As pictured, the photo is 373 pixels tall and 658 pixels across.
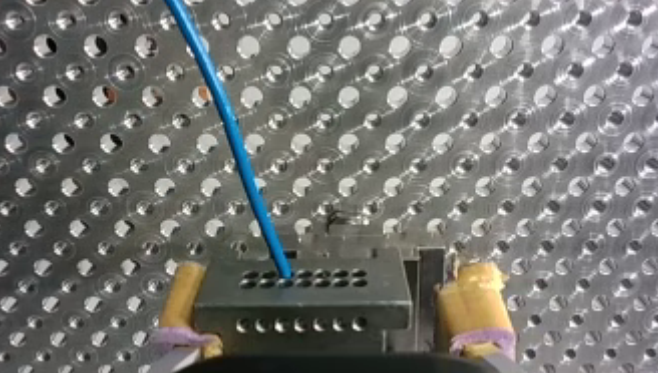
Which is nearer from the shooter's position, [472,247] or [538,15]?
[538,15]

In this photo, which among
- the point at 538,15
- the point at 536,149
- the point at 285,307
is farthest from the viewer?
the point at 536,149

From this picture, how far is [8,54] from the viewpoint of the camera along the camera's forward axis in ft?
0.821

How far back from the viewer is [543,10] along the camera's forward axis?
24.9 centimetres

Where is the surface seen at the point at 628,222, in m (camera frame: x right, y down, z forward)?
(0.143, 0.017, 0.290)

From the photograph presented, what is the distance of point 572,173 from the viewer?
27.9 centimetres

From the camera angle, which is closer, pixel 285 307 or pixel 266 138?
pixel 285 307

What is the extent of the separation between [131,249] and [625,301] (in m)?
0.246

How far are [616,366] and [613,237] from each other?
7.8 centimetres

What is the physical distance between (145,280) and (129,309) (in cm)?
1.9

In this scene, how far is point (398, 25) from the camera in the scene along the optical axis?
0.816 ft

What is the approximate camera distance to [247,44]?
0.823 ft

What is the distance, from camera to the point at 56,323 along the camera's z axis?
0.299 m

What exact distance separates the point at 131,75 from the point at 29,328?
0.463 feet

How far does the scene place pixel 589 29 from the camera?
0.253m

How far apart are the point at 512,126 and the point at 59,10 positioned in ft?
0.643

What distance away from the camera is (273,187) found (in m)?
0.275

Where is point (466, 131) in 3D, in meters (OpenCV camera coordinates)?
(0.061, -0.024, 0.268)

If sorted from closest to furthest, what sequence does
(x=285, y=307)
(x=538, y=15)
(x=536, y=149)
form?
(x=285, y=307) < (x=538, y=15) < (x=536, y=149)

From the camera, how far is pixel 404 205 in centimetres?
28.1

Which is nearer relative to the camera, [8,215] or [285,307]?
[285,307]

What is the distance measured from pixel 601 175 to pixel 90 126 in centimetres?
23.0

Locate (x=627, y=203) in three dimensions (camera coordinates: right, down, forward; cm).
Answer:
(14.1, 0.8, 28.6)
